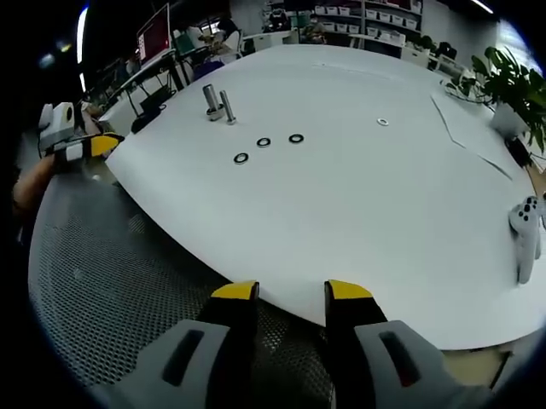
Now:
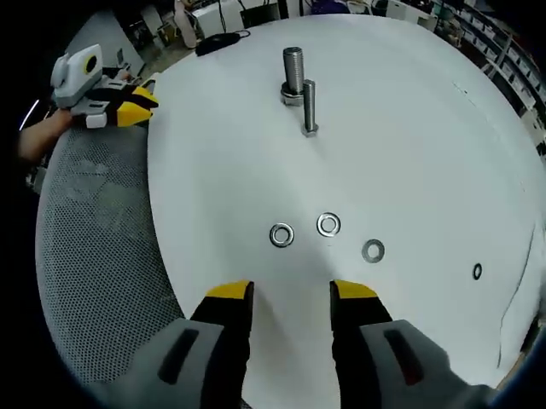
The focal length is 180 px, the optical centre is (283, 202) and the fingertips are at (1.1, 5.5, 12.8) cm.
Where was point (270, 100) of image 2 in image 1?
[200, 121]
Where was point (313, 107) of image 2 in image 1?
[229, 105]
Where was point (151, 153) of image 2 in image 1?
[129, 188]
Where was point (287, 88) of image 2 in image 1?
[210, 110]
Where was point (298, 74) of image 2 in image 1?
[214, 98]
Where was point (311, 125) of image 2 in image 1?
[231, 117]
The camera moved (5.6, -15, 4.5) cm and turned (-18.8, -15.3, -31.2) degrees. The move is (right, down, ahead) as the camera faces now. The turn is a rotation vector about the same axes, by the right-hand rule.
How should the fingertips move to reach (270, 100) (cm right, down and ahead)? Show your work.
Match in image 1: (200, 121)
Lens distortion: too large to triangulate
Depth by eye ≈ 19.3 cm
Right of the camera ≈ -1.6 cm
Down from the camera ≈ -12.5 cm
Offset = (right, down, depth) - fingertips = (-1.6, -12.5, 19.3) - (1.1, 5.5, 12.8) = (-2.7, -18.0, 6.5) cm
Between the fingers? no
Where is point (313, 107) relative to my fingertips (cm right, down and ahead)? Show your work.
Match in image 1: (229, 105)
Lens distortion: too large to triangulate
Depth by eye ≈ 13.8 cm
Right of the camera ≈ 2.5 cm
Down from the camera ≈ -8.2 cm
Offset = (right, down, depth) - fingertips = (2.5, -8.2, 13.8) - (1.1, 5.5, 12.8) = (1.4, -13.7, 1.0) cm
Between the fingers? no
